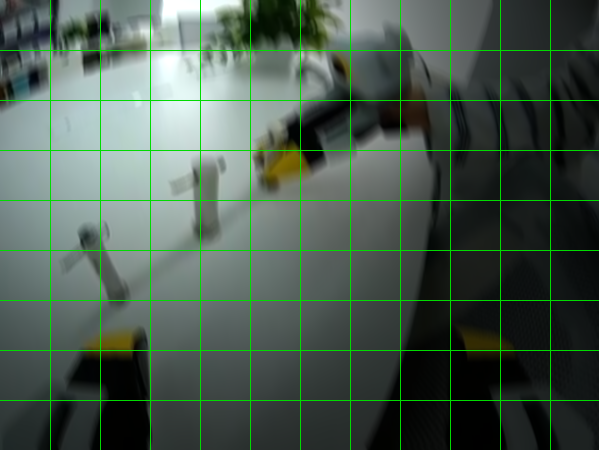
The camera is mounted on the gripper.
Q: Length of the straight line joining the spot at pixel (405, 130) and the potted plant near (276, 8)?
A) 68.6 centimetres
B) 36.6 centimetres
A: A)
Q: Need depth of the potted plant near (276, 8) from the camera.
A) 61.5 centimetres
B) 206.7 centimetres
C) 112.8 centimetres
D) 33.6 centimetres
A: A)
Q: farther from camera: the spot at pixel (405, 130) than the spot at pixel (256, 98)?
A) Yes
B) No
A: B)
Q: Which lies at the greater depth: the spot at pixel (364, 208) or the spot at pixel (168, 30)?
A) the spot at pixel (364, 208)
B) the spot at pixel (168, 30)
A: B)
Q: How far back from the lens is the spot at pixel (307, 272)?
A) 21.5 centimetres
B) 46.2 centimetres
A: A)
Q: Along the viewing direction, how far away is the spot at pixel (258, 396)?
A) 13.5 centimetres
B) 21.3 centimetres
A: A)
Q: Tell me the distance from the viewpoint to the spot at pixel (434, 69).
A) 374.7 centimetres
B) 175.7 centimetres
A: B)
